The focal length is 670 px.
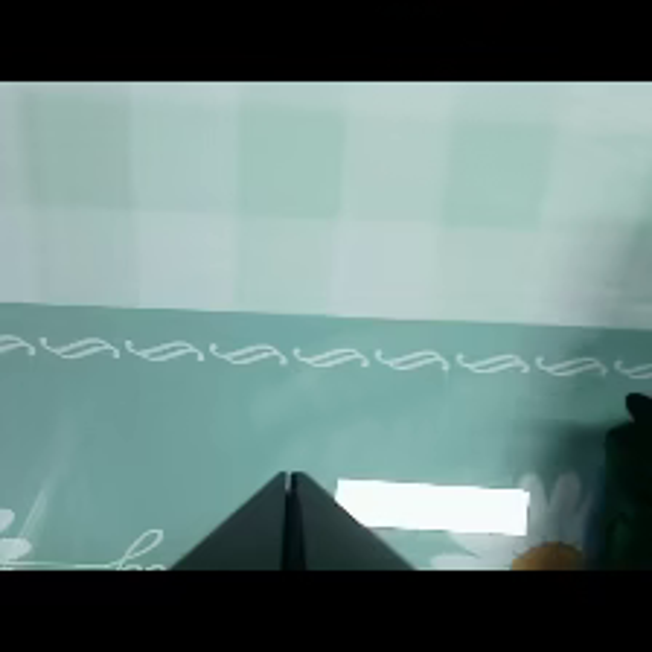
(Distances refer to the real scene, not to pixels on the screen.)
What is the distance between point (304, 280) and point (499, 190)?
0.297 feet

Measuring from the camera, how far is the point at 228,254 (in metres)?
0.28

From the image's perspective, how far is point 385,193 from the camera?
278mm

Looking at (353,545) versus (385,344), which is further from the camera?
(385,344)

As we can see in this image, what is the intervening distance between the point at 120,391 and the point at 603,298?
0.22 m

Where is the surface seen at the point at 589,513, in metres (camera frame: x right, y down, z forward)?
(0.158, 0.078, 0.345)

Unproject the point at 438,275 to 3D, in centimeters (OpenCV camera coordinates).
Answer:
(6.8, -3.8, 29.3)

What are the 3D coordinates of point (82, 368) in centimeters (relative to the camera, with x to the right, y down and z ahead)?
(-9.1, 0.3, 30.3)

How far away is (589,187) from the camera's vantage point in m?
0.28

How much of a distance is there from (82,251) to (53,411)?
0.260ft

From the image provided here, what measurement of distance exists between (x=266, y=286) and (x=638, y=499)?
19.8 cm

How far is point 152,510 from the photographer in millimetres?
335

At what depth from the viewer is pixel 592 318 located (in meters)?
0.30

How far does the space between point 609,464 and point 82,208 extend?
270 millimetres

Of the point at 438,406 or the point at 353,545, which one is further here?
the point at 438,406

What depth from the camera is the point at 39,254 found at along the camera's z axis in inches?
11.05

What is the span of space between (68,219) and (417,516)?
0.722ft

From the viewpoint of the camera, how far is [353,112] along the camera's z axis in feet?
0.87

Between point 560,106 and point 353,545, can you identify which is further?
point 560,106

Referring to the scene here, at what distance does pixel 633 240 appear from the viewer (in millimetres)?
295

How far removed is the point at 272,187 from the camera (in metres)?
0.27
